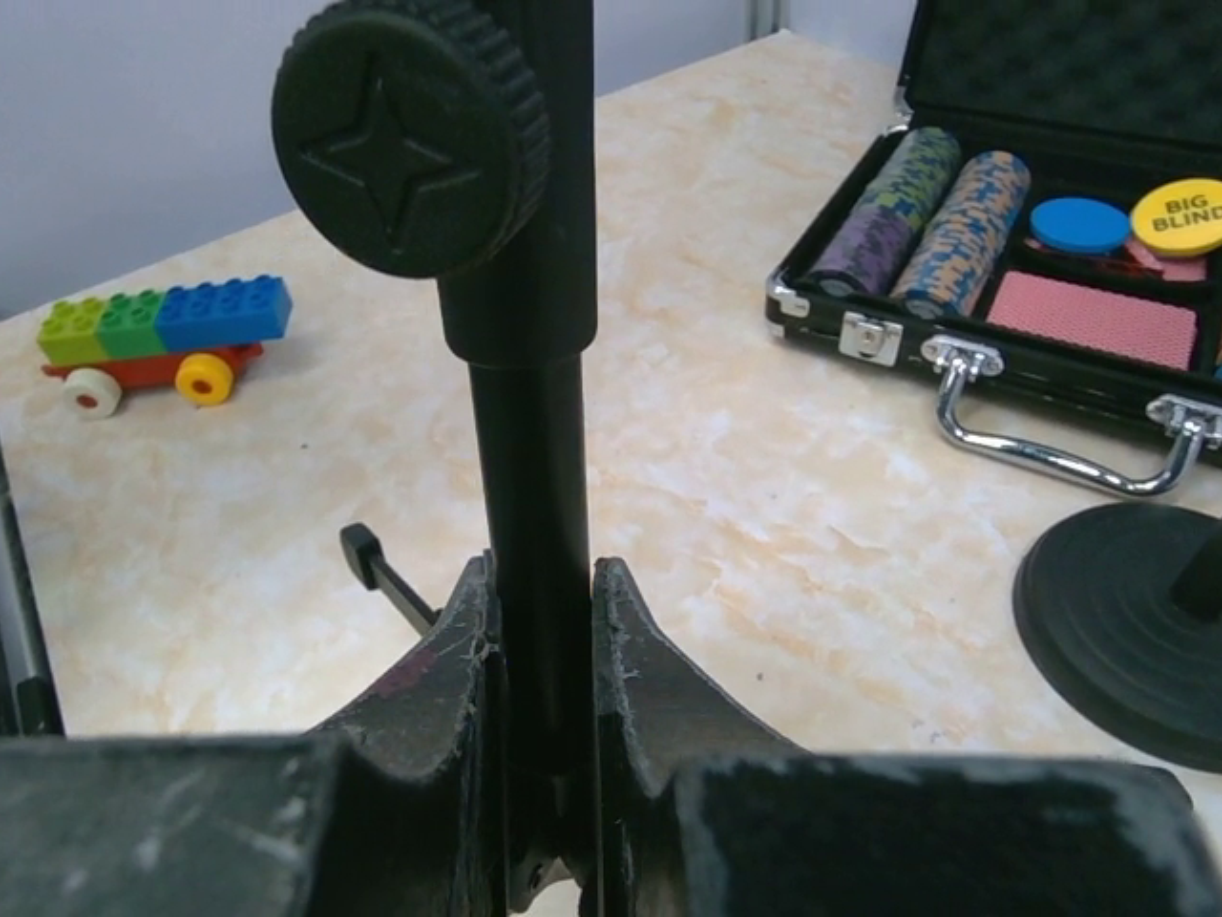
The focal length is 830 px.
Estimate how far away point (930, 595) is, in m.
0.330
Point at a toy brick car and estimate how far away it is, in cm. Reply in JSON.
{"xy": [151, 339], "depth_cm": 43.3}
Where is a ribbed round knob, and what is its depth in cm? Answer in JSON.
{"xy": [411, 123], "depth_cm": 7.3}
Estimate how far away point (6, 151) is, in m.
0.524
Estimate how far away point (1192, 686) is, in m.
0.277
